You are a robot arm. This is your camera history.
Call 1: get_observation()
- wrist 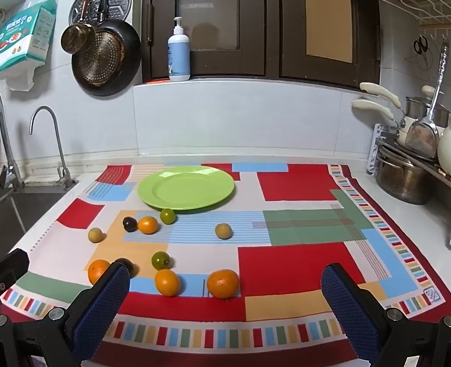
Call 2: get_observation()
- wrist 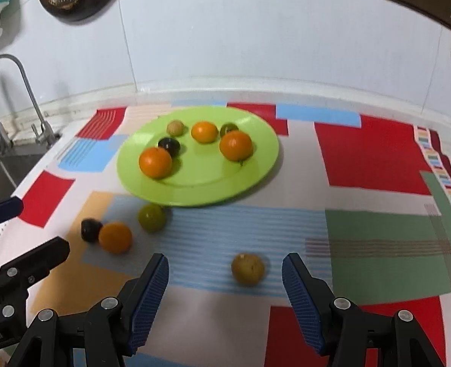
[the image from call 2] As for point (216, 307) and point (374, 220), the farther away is point (374, 220).
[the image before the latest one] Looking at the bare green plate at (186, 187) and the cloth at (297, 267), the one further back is the bare green plate.
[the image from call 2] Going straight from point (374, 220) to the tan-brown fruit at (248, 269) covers 0.158 meters.
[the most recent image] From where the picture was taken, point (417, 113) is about 0.326 meters away.
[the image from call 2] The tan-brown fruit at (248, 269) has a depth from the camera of 0.173 meters.
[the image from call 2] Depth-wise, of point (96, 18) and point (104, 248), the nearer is point (104, 248).
